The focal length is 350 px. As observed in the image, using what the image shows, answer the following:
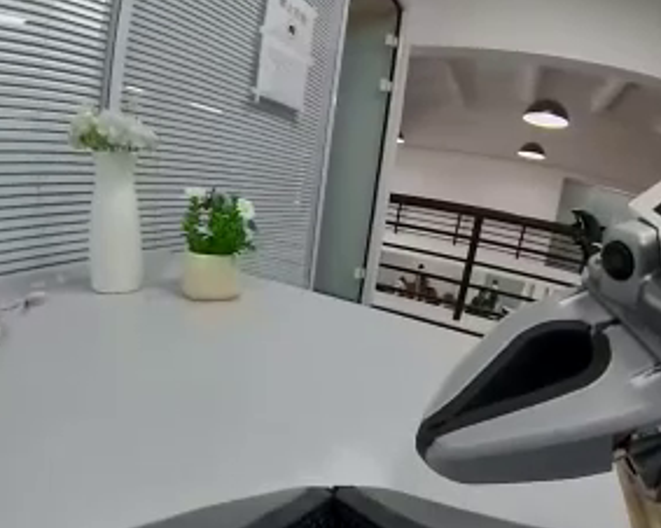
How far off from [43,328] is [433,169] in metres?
5.30

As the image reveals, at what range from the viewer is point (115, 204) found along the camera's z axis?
0.54 meters

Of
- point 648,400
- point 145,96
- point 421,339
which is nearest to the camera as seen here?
point 648,400

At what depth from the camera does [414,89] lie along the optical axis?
4.65 metres

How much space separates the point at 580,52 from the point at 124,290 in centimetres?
299.2

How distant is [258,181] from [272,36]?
0.56 m

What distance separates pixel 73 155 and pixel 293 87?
94.6 centimetres

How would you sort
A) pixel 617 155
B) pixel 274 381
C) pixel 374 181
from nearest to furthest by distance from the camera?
1. pixel 274 381
2. pixel 374 181
3. pixel 617 155

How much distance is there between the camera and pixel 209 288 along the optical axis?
0.58 meters

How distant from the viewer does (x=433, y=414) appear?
0.14 meters

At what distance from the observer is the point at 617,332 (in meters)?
0.12

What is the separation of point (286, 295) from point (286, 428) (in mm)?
396

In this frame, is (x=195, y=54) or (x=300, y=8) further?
(x=300, y=8)

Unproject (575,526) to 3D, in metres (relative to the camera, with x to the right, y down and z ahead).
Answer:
(0.183, 0.189, 0.184)

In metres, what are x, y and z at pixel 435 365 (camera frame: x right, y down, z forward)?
(0.137, 0.130, 0.430)

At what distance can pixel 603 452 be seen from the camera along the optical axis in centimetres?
8.9

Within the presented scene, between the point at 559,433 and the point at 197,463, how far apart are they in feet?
0.79

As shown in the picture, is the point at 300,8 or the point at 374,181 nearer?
the point at 300,8

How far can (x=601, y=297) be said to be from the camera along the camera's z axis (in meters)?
0.14

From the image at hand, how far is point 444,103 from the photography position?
184.19 inches

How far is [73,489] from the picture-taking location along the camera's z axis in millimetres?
182

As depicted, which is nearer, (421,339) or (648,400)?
(648,400)

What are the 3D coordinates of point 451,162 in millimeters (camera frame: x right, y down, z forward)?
(1782, -1528, 5009)
